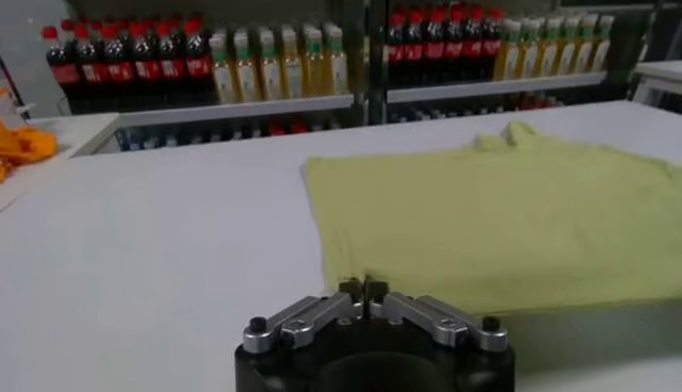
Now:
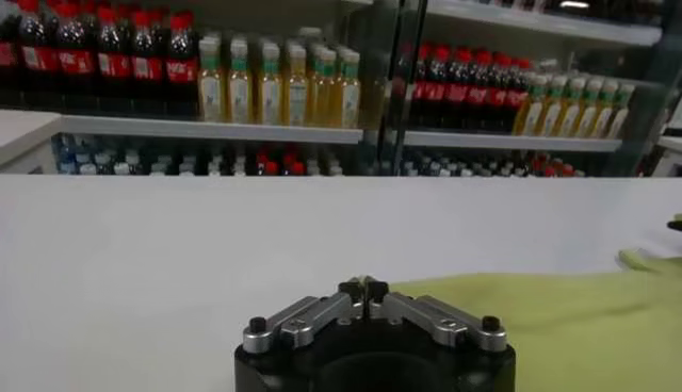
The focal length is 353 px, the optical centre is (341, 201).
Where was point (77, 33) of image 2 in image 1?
[118, 48]
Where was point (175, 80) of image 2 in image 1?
[194, 74]
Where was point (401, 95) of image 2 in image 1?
[378, 59]
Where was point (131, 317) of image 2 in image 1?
[184, 213]
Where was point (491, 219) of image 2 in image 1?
[414, 149]
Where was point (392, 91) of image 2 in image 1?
[370, 57]
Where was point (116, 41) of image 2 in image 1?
[146, 49]
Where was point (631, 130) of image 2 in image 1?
[615, 60]
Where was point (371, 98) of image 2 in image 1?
[356, 66]
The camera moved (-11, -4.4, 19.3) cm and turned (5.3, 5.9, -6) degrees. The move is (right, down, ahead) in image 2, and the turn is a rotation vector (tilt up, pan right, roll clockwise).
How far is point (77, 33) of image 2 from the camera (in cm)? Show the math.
In image 1: (118, 48)
Lens distortion: small
Corrected for the turn = (118, 48) rotated by (-5.3, -5.9, 6) degrees = (90, 51)
Parallax in y = 51 - 33 = 18 px
Pixels from centre = 51 - 201 = -150 px
Depth = (focal length * move down - pixels from centre * move ahead) / parallax = (353 * (-4.4) - (-150) * 19.3) / 18 = (-1553.2 - (-2895)) / 18 = 1341.8 / 18 = 74.5 cm
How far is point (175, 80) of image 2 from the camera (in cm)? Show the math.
In image 1: (194, 74)
Lens distortion: small
Corrected for the turn = (194, 74) rotated by (-5.3, -5.9, 6) degrees = (168, 88)
Parallax in y = 88 - 80 = 8 px, too small to triangulate
Depth ≈ 83.5 cm
